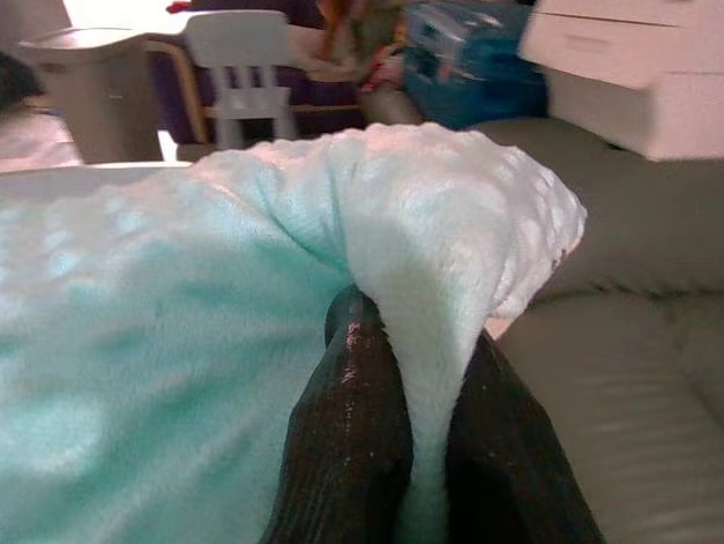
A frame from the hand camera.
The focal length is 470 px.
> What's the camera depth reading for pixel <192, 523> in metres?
Approx. 0.081 metres
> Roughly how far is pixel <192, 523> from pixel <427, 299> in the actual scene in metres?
Approx. 0.057 metres
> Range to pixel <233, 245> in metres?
Approx. 0.107 metres
